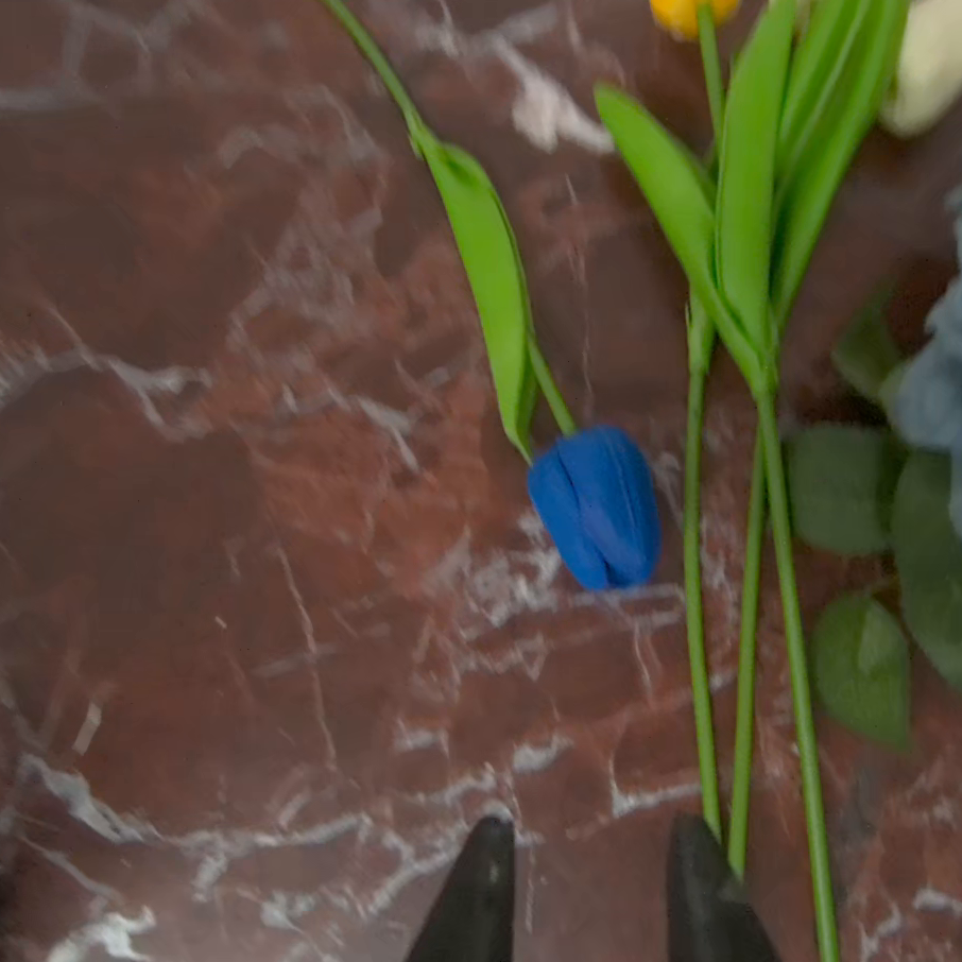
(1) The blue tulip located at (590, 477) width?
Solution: ~1.2 inches.
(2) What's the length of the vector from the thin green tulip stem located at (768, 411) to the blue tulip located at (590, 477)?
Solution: ~2.3 inches.
